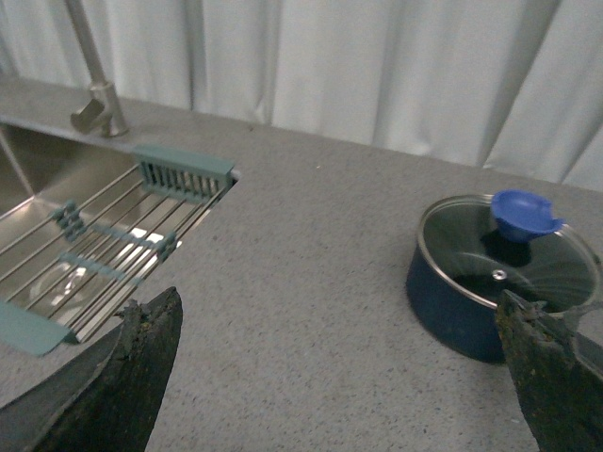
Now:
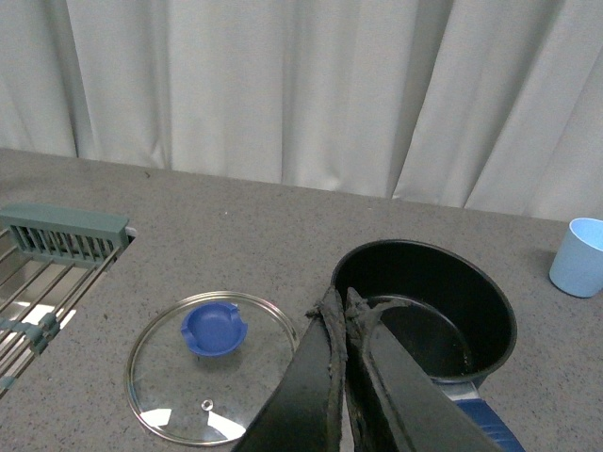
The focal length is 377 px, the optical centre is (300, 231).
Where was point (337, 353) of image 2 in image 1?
on the gripper
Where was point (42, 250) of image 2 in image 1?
[162, 185]
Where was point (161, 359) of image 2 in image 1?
[259, 276]
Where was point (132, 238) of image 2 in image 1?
[235, 181]
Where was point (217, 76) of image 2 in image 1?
[323, 37]
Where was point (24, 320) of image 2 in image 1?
[149, 238]
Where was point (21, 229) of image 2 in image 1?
[148, 165]
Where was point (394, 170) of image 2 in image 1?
[488, 139]
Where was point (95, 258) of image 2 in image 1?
[203, 196]
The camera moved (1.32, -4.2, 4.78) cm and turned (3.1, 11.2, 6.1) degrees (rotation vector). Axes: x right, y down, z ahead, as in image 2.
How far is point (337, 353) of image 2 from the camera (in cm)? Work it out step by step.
Match in image 1: it moves with the camera, so can't triangulate
Depth ≈ 7.3 cm
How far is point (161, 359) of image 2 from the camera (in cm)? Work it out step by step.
Match in image 1: (259, 276)
Lens distortion: small
With the camera's turn undone = (259, 276) rotated by (-3.1, -11.2, -6.1) degrees = (188, 308)
Disparity in y = 308 - 359 = -51 px
Pixels from centre = 308 - 231 = 77 px
Depth = (focal length × move down - pixels from centre × move ahead) / disparity = (377 × (-4.2) - 77 × 4.78) / (-51) = (-1583.4 - 368.06) / (-51) = -1951.46 / (-51) = 38.3 cm
